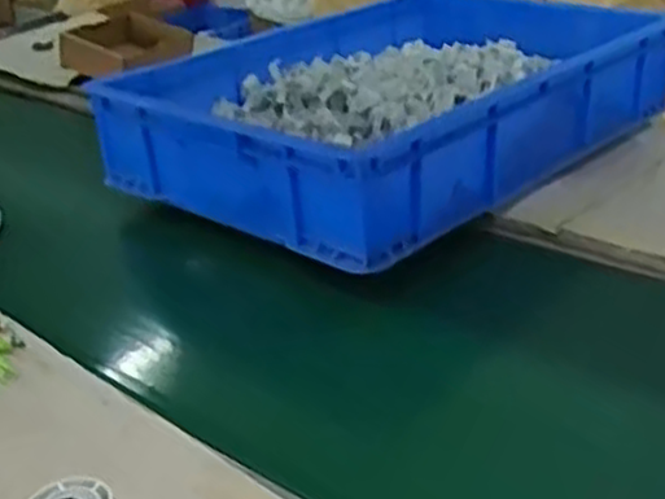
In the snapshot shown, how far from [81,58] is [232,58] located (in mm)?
320

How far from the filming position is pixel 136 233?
1.103m

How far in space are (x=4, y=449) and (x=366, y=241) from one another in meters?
0.330

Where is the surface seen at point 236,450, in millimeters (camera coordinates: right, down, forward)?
(-123, 258, 1246)

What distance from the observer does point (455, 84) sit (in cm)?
103.6

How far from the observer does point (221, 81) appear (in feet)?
3.686

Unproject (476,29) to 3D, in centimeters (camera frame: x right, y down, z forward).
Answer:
(20.3, -31.0, 135.9)

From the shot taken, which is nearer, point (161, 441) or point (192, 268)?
point (161, 441)

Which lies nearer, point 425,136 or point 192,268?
point 425,136

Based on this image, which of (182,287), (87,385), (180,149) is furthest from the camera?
(182,287)

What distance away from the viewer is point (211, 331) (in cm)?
113.5

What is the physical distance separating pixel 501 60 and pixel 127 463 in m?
0.618

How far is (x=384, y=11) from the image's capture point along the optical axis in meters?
1.343

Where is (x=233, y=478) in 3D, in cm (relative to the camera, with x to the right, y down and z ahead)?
(-6.7, 15.6, 65.9)

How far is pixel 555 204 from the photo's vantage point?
3.177ft

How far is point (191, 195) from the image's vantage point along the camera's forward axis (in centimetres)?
99.1

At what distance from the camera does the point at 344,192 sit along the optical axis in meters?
0.807

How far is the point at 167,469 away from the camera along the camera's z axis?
0.666 m

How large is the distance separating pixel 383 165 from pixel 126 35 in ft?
2.387

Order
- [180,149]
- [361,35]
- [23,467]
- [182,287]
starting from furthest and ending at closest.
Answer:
[361,35]
[182,287]
[180,149]
[23,467]

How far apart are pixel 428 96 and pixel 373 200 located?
0.826 ft

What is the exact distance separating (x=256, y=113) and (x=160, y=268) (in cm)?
21.2

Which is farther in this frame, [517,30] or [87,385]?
[517,30]
